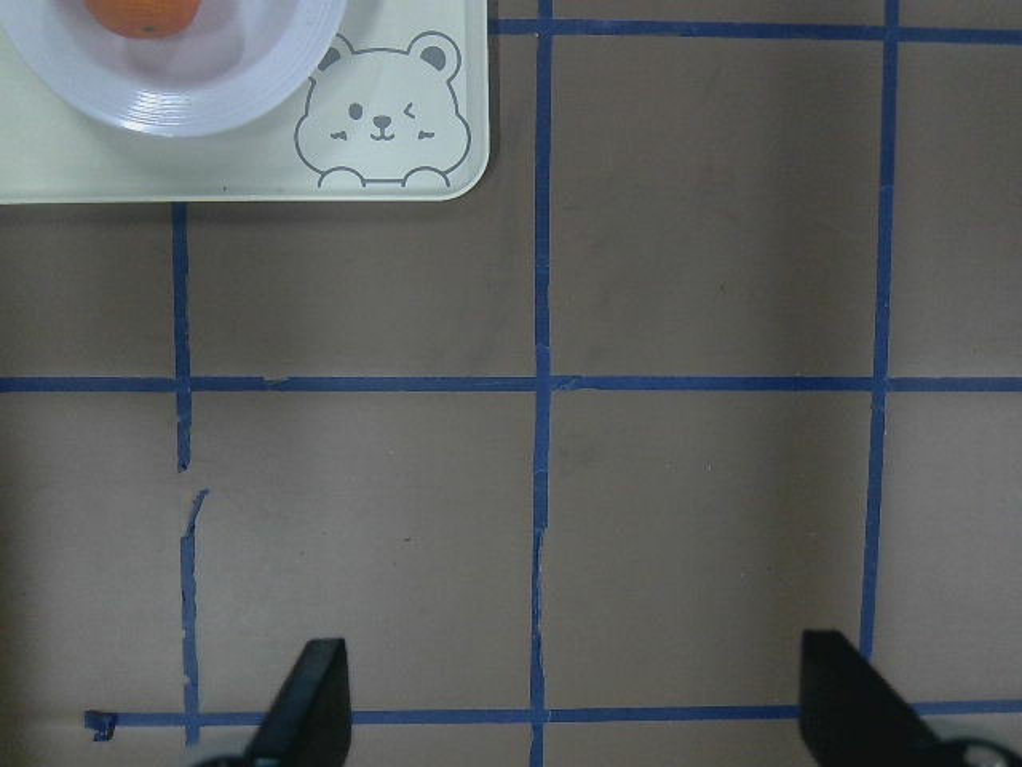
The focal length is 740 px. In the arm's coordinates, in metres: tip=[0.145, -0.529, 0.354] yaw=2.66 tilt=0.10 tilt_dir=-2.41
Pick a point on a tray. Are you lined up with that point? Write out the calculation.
Tray: at (241, 178)
Spot straight below the gripper: (515, 458)
Offset right in the picture ≈ -0.179 m
Offset up in the picture ≈ 0.194 m
Picture right, in the arm's axes = (cos(yaw), sin(yaw)) = (cos(2.66), sin(2.66)) = (-0.886, 0.463)
Picture up, in the arm's axes = (-sin(yaw), cos(yaw)) = (-0.463, -0.886)
Move = offset right · picture right + offset up · picture up = -0.179 · (-0.886, 0.463) + 0.194 · (-0.463, -0.886) = (0.069, -0.255) m
New position = tip + move = (0.145, -0.529) + (0.069, -0.255) = (0.214, -0.784) m
Distance to move = √(0.069² + (-0.255)²) = 0.264 m
Lined up (within 0.02 m)? 0.264 ≥ 0.02, so no
